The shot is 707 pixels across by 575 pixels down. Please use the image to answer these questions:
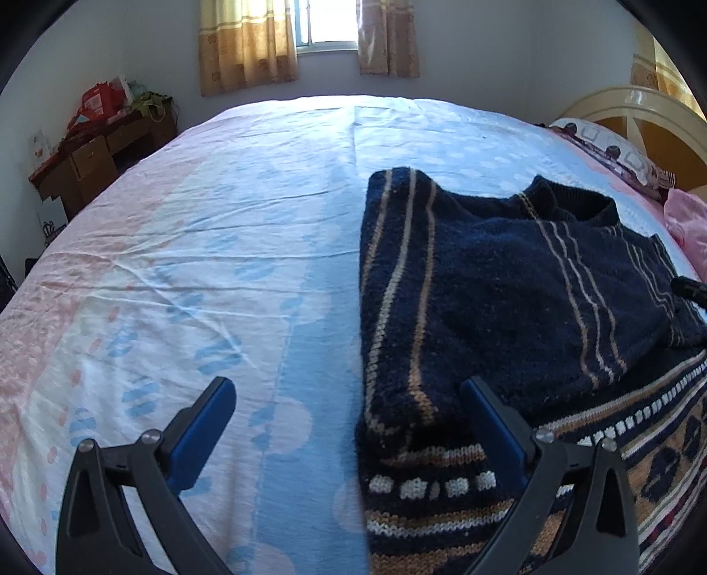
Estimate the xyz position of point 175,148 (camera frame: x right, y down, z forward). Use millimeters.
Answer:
(-415, -375, 485)

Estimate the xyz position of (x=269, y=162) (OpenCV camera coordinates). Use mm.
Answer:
(-105, -195, 331)

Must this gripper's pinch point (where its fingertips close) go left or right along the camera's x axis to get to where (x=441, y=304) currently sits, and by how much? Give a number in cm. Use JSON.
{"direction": "right", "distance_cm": 4.6}

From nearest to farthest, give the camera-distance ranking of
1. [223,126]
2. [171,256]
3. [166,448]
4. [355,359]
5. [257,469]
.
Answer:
[166,448] < [257,469] < [355,359] < [171,256] < [223,126]

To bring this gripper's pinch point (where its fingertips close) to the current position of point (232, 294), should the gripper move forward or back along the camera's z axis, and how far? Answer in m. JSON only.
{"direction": "forward", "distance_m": 0.040}

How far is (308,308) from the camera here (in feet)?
0.53

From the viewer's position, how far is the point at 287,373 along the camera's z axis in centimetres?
13.2

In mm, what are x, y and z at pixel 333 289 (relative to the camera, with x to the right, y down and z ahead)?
(-7, -8, 170)

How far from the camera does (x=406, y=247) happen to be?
15.3 cm

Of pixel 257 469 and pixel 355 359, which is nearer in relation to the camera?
pixel 257 469

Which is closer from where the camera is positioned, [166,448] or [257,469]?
[166,448]

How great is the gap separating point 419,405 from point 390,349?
0.03 metres

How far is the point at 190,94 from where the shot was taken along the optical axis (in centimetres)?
137.5

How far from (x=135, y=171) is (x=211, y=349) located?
1.858 feet

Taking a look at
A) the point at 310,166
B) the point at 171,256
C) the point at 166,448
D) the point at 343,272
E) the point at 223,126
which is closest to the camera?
the point at 166,448

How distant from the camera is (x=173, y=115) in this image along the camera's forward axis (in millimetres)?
1461

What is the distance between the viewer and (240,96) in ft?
4.79

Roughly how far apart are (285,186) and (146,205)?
20.3 cm

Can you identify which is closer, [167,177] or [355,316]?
[355,316]

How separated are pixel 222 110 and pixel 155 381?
7.260ft

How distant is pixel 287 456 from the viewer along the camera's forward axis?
0.339 ft

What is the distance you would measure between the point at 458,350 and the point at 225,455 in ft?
0.38

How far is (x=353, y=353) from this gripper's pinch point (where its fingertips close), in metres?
0.01

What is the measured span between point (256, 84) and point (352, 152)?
5.865 ft

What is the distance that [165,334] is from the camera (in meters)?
0.15

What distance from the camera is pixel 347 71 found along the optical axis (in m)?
1.37

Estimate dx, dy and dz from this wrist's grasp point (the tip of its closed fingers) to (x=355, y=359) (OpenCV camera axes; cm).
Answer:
(0.5, -0.6, 0.5)
